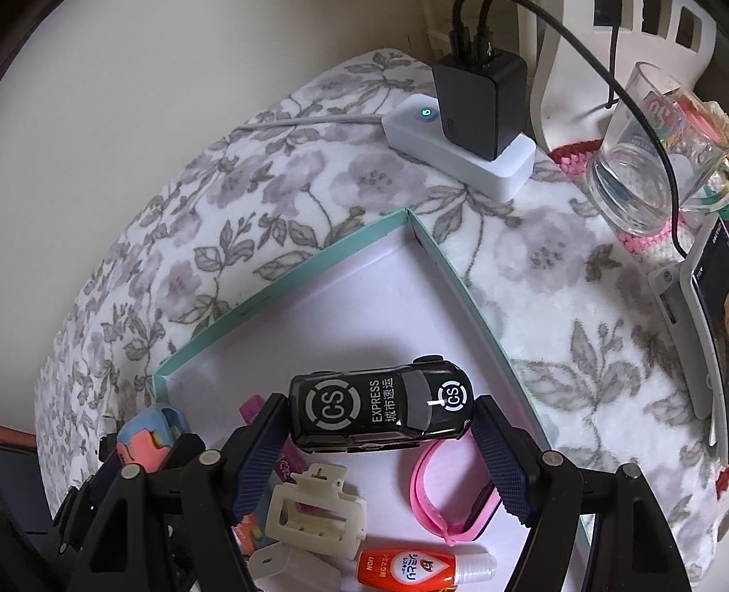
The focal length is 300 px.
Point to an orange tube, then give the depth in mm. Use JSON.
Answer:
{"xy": [412, 570], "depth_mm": 101}

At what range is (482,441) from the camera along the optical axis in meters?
0.09

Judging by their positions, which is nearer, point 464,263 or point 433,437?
point 433,437

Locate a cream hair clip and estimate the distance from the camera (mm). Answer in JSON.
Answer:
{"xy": [317, 515], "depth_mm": 144}

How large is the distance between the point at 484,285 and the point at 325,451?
12.8 cm

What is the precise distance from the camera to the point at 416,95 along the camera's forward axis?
0.678 ft

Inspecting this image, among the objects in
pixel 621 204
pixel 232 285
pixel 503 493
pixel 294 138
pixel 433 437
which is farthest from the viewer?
pixel 294 138

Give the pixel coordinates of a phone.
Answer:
[722,340]

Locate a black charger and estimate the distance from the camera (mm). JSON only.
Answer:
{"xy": [475, 136], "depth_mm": 153}

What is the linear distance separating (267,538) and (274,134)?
368 millimetres

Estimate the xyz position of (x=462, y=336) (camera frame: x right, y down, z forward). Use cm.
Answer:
(5.5, 2.2, 15.9)

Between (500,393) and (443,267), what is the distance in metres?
0.08

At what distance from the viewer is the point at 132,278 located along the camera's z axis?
0.30 meters

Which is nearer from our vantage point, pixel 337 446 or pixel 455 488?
pixel 337 446

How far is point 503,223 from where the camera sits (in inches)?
6.95

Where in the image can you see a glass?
(654,160)

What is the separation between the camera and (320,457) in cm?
15.8

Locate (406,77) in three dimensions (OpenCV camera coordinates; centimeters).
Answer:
(4.3, -24.5, 26.7)

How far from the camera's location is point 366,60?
0.989 ft

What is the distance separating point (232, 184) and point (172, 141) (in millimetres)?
174

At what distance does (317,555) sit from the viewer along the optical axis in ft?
0.44

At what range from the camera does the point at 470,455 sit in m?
0.14

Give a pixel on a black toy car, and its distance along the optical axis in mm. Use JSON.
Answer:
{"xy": [380, 408], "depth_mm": 92}
